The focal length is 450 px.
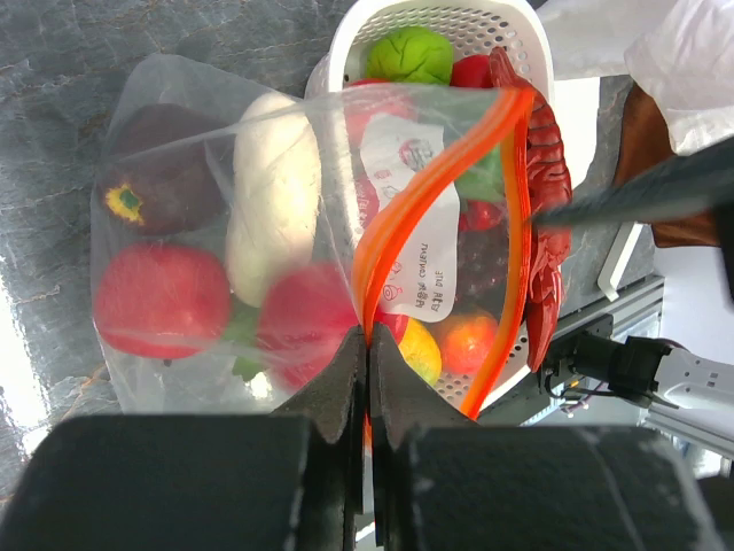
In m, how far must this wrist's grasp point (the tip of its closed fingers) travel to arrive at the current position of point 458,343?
0.284

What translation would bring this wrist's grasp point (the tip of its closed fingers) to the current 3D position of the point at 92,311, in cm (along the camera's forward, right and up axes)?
(14.5, -18.4, -0.4)

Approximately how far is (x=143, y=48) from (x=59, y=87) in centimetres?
5.7

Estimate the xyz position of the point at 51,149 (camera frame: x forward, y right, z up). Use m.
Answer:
(0.271, -0.197, 0.078)

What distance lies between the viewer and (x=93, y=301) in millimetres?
289

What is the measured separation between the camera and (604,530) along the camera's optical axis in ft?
0.095

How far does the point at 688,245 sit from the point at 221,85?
0.653 metres

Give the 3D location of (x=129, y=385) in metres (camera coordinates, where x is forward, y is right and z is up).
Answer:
(0.311, -0.170, -0.075)

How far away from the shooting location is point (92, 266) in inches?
11.52

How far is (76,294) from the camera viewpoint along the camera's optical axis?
29.2 centimetres

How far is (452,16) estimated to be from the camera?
36.1 centimetres

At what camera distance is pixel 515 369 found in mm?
460

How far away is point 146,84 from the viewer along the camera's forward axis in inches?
11.58

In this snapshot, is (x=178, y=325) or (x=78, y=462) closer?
(x=78, y=462)

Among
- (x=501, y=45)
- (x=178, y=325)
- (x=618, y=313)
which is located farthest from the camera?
(x=618, y=313)

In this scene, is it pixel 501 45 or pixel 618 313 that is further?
pixel 618 313

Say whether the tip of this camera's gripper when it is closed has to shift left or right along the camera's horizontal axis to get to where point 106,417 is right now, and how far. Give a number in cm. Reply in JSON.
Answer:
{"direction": "left", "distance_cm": 1.9}

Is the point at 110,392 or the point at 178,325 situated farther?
the point at 110,392

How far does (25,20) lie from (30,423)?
24.5 centimetres

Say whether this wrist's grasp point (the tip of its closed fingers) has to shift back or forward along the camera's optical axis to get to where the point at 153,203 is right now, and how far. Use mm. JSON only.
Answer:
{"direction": "forward", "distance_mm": 130}

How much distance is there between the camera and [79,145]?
27.9 cm

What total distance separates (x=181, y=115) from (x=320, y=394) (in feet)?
0.914

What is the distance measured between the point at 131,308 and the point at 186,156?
0.332 feet

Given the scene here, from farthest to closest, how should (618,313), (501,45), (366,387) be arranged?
(618,313), (501,45), (366,387)

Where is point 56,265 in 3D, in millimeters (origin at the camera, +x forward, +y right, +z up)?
(283, -201, 7)

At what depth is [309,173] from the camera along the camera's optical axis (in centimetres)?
24.4
